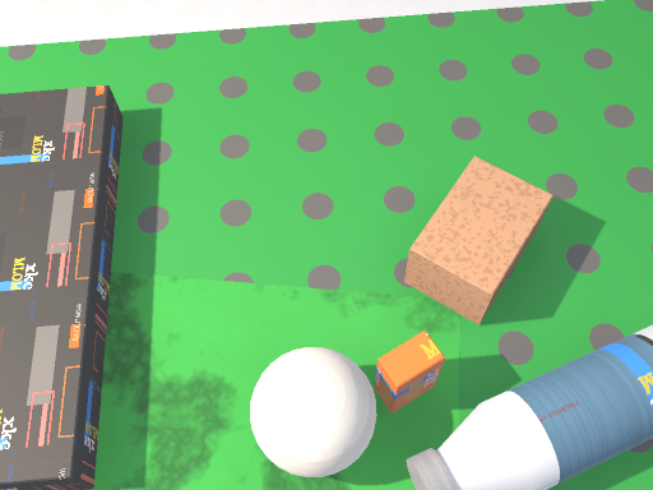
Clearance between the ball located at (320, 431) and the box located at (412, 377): 0.7 cm
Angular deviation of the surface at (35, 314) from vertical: 90°
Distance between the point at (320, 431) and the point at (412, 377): 5.3 cm
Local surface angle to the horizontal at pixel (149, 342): 0°
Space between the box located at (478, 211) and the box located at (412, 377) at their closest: 3.9 cm
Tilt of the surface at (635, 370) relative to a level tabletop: 11°
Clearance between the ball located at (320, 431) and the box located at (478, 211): 6.9 cm
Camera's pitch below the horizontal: 61°
